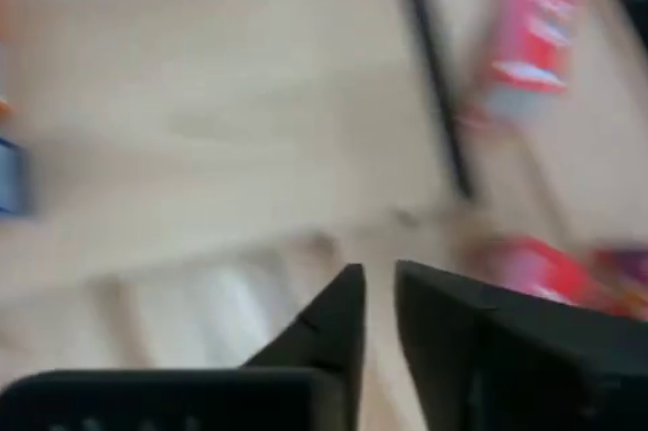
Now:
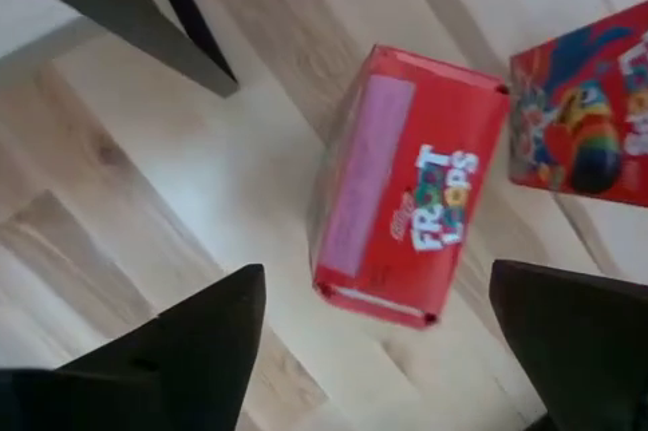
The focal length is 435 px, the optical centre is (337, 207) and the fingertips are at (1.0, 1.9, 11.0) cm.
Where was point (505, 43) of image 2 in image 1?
[587, 233]
